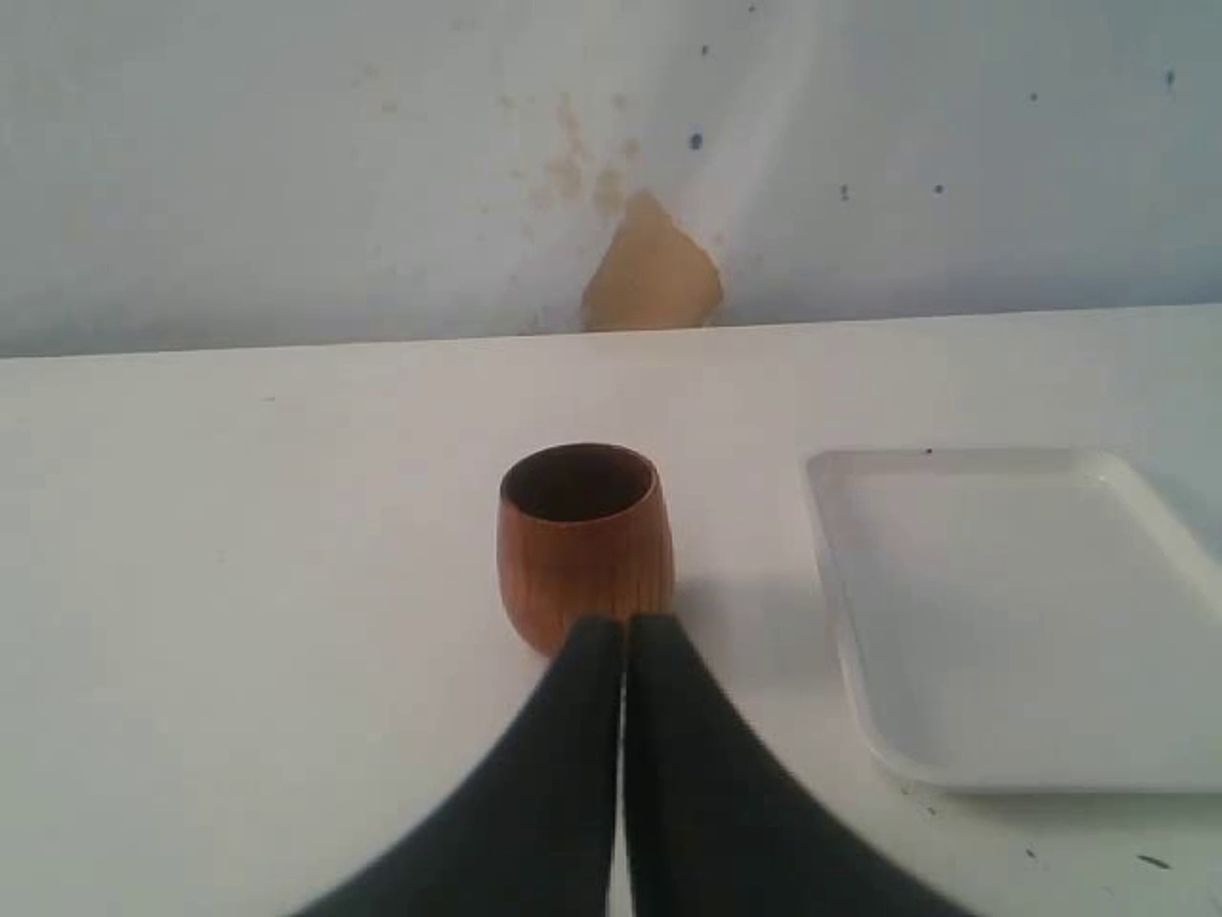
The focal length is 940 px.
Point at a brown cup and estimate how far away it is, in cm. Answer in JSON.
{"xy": [585, 539], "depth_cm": 36.0}
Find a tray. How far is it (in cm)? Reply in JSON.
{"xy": [1033, 610], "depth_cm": 42.4}
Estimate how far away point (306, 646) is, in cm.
43.1
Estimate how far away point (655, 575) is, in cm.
38.0
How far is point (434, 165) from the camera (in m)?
0.732
